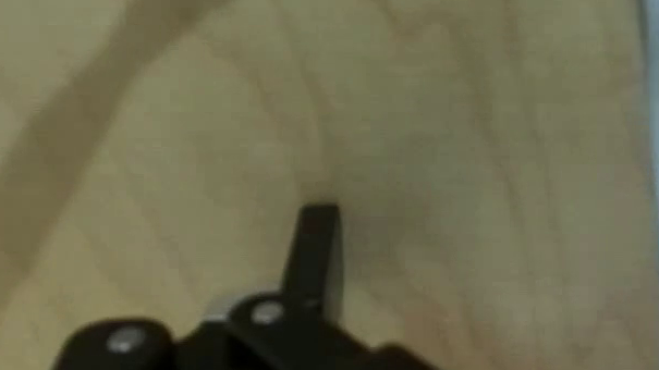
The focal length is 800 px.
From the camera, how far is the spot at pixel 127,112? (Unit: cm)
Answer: Roughly 15 centimeters from the viewpoint.
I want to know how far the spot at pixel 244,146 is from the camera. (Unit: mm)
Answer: About 154 millimeters from the camera.
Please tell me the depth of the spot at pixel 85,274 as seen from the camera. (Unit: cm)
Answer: I'd say 16 centimeters.
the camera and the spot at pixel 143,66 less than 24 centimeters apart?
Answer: yes
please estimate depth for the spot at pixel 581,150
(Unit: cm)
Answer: That's 16 centimeters.
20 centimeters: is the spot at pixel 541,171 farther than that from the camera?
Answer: no
